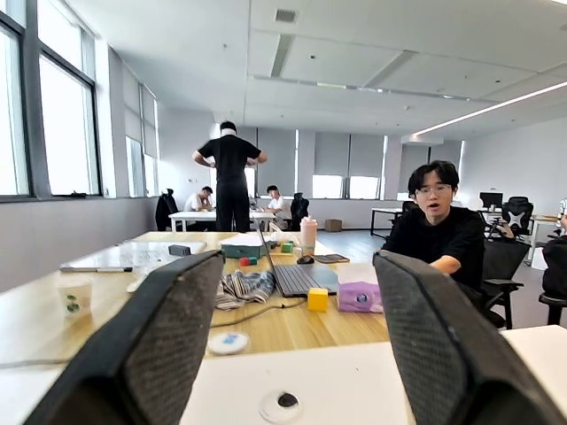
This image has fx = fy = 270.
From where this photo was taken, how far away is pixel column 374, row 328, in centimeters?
~60.7 centimeters
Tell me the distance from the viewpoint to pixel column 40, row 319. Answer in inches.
~22.4 inches
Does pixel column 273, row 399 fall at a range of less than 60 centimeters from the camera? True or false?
true
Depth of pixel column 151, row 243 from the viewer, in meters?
~1.306 meters
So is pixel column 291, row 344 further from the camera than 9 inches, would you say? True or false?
true
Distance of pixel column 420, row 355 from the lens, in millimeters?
~65 millimeters
